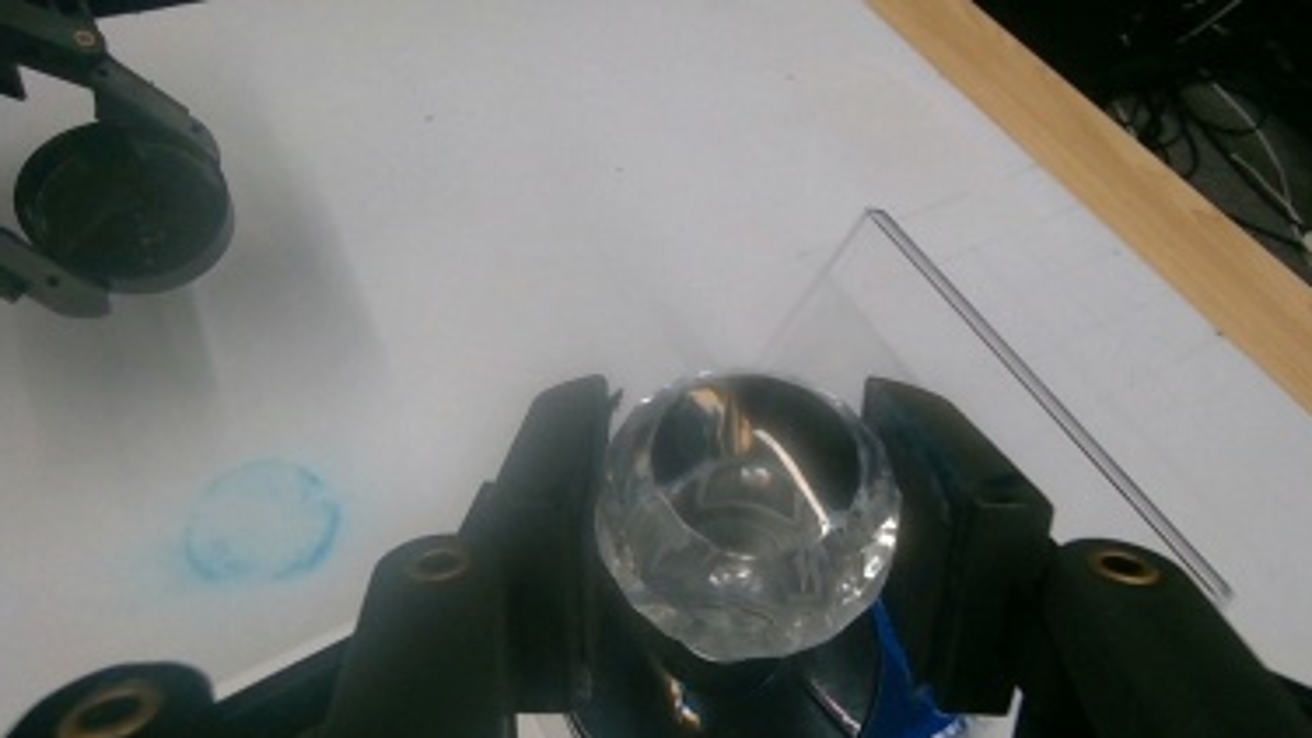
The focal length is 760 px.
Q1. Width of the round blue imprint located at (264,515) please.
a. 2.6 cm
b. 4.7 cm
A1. b.

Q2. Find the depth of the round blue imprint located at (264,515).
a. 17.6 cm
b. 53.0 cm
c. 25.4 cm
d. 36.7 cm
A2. c.

